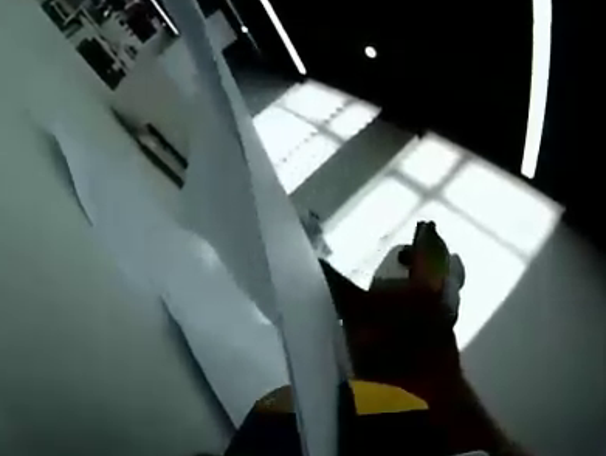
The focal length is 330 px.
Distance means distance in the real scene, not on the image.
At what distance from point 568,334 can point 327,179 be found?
9.287 ft

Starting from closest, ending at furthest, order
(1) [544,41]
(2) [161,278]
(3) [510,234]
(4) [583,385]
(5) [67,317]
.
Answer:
(5) [67,317] → (2) [161,278] → (1) [544,41] → (4) [583,385] → (3) [510,234]

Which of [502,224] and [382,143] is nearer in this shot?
[502,224]

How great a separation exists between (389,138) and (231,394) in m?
3.673

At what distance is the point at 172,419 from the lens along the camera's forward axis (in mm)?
127

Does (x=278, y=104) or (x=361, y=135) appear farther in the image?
(x=278, y=104)

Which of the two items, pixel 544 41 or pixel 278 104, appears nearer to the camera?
pixel 544 41

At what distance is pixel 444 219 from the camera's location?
2787 millimetres

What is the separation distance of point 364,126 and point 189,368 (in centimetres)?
391.7

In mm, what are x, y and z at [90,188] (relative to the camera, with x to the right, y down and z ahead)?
(-189, -34, 244)

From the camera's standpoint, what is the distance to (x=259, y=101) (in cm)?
498.1

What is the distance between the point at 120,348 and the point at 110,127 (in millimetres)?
460

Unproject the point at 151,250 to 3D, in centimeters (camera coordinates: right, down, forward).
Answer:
(-13.8, 2.0, 27.4)

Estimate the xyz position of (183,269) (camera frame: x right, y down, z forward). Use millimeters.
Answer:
(-121, 41, 313)

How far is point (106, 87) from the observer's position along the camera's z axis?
2.330ft

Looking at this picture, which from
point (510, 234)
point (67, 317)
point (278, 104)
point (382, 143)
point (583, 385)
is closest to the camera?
point (67, 317)

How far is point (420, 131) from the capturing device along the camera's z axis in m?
3.418

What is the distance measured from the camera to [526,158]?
212.1 centimetres

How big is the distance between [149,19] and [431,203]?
6.070 m

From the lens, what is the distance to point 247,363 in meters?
0.256

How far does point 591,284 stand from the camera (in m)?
1.924

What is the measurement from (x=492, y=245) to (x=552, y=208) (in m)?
0.773

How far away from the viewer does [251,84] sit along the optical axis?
5413 millimetres
